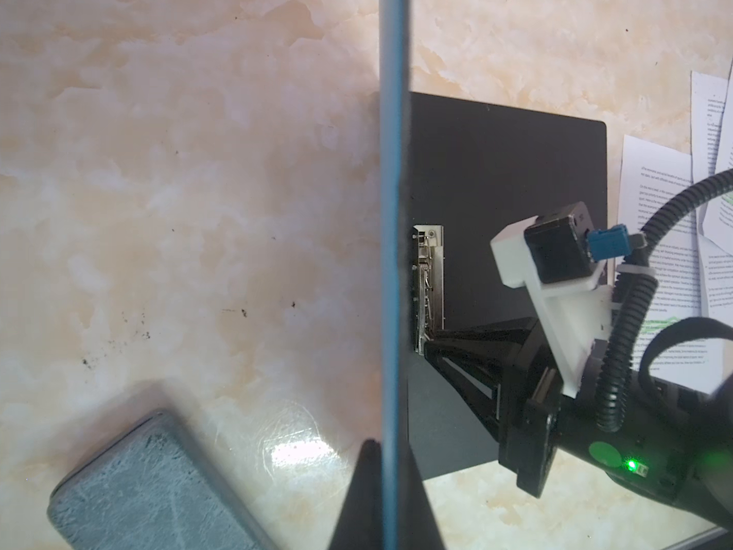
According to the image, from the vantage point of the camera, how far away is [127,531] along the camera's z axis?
0.21 metres

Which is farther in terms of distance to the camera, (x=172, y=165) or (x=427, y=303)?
(x=427, y=303)

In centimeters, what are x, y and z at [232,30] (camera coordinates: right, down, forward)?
(-9.3, -16.0, 24.1)

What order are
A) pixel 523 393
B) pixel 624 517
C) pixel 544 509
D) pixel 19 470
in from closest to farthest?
pixel 523 393
pixel 19 470
pixel 544 509
pixel 624 517

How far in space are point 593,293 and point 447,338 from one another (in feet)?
0.38

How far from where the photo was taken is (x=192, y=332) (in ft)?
0.80

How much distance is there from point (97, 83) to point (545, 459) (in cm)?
33.9

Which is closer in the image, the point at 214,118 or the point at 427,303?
the point at 214,118

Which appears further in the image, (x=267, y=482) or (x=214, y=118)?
(x=267, y=482)

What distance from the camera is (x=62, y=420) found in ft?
0.74

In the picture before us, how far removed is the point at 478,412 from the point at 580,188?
241 millimetres

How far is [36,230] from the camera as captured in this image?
0.709 feet

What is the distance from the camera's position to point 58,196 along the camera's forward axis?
218 millimetres

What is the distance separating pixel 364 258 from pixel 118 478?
0.19 metres

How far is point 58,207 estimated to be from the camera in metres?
0.22

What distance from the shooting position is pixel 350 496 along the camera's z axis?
75 millimetres

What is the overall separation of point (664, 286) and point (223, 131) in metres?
0.49

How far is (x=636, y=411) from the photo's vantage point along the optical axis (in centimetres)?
17.2

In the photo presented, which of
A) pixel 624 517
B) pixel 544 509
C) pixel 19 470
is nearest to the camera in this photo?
pixel 19 470

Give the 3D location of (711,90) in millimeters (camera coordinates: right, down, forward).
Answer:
(428, -214, 399)

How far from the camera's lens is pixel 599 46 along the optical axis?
342 mm

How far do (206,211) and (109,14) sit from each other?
0.413 ft

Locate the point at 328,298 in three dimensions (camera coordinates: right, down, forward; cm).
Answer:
(-2.9, 1.7, 27.0)
